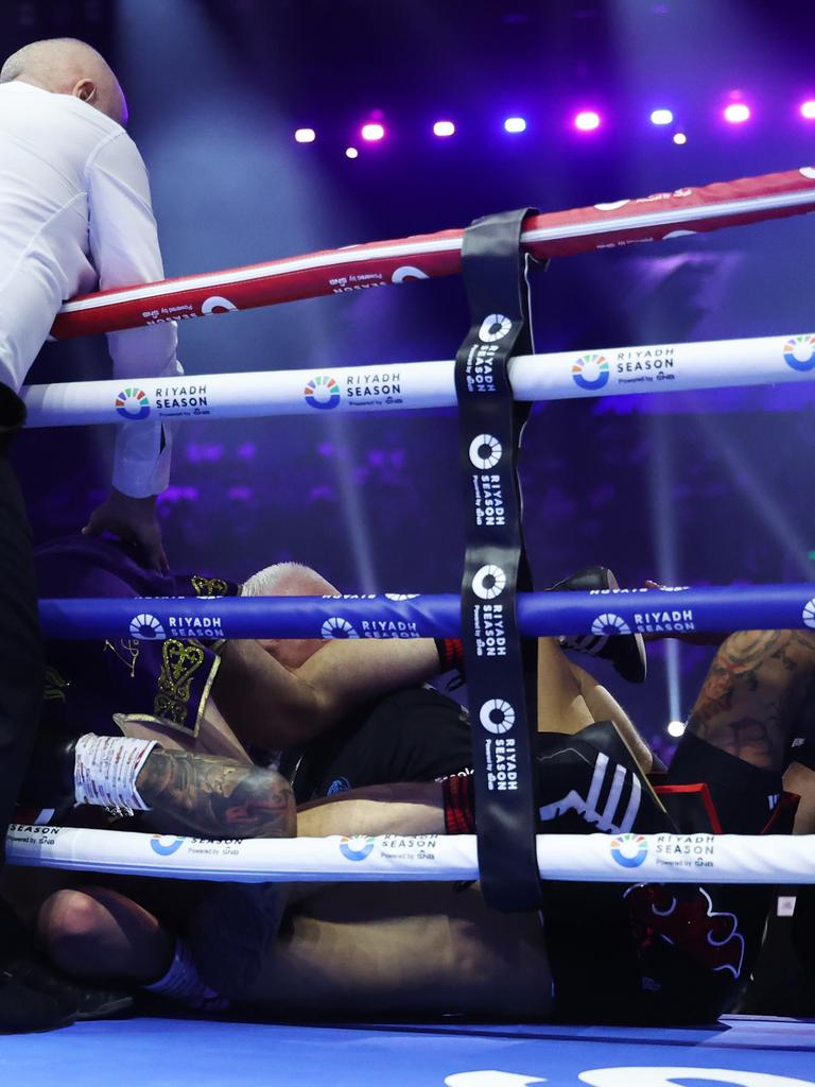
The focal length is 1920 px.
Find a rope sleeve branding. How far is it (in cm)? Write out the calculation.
Pixel: (499, 563)
Endpoints: (488, 221), (504, 906)
Size in the image = sqrt((504 - 488)**2 + (906 - 221)**2) = 685 px
Actual size ~ 100.0 cm
Distance from the camera = focal length * actual size / size in the image = 1920 * 100.0 / 685 = 280.3 cm
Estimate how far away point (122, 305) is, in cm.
310.6
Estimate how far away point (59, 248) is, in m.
3.272
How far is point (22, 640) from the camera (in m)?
2.925
